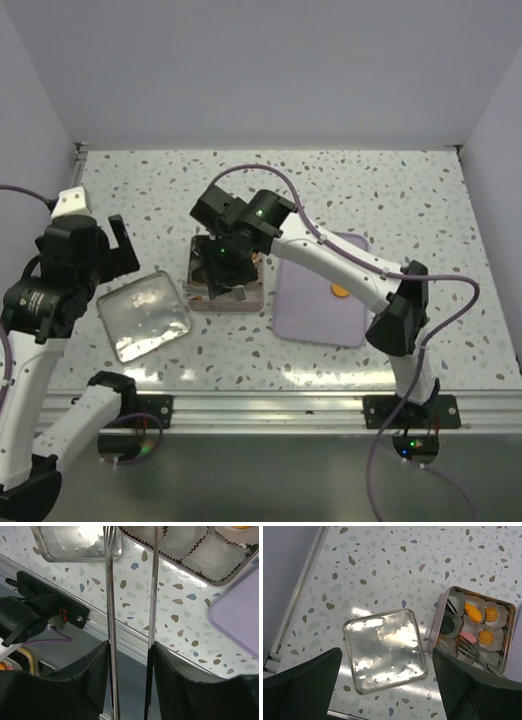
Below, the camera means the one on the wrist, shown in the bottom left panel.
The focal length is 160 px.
Question: Does the frilled white paper cup at (182, 542) lie left or right of the jaws?
Answer: Right!

